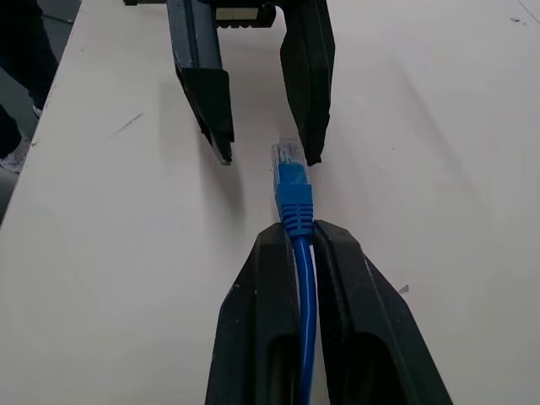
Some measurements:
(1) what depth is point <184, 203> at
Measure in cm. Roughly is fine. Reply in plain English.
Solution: Along the camera's viewing axis, point <184, 203> is 15cm out.
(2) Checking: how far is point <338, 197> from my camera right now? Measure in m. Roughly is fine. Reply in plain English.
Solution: Point <338, 197> appears at a camera distance of 0.16m.
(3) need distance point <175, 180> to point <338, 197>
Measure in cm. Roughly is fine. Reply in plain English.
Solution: Measured in 3D, the distance from point <175, 180> to point <338, 197> is 8cm.
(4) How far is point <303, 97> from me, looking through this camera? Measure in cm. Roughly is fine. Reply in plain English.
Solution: Measured from the camera, point <303, 97> is 13cm away.
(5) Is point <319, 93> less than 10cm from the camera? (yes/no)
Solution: no
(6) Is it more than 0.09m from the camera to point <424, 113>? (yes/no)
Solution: yes
